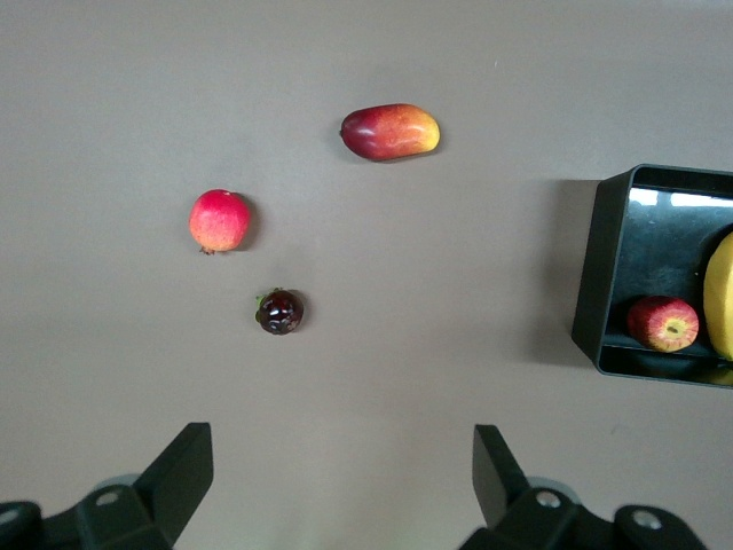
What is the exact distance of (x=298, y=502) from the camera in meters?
0.681

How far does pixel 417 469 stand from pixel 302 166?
1.538ft

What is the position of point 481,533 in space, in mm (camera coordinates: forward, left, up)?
(86, -22, -50)

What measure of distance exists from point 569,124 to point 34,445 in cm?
92.0

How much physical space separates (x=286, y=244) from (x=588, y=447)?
1.716ft

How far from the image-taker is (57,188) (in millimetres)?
626

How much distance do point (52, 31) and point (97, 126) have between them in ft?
0.438

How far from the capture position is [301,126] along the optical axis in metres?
0.593

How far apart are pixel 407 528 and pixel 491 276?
16.04 inches

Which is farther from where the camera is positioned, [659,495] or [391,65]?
[659,495]

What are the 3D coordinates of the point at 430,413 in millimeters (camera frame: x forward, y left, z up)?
(646, -87, -194)

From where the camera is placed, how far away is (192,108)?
0.597 meters

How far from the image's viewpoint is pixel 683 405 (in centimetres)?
62.5

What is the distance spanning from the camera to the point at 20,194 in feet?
2.069

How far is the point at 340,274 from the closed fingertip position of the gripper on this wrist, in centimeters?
46.3

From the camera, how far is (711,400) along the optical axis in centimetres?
62.2

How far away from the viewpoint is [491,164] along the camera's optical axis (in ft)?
1.925

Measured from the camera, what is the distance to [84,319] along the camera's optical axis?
2.147ft

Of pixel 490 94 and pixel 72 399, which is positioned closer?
pixel 490 94

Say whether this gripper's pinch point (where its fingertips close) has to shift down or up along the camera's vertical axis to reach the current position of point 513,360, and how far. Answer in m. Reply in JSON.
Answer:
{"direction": "down", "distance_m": 0.052}

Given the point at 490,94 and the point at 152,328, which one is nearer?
the point at 490,94

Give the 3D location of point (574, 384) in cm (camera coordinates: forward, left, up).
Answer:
(62.8, -29.0, -14.9)

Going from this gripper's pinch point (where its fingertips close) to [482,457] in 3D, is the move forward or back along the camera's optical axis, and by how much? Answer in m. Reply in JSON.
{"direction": "back", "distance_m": 0.025}

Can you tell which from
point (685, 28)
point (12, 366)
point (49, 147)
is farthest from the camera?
point (12, 366)

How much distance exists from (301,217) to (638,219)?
452mm

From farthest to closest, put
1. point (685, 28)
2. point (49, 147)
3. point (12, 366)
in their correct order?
point (12, 366)
point (49, 147)
point (685, 28)

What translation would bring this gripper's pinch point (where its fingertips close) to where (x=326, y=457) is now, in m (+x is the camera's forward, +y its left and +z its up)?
(0.502, 0.055, -0.205)
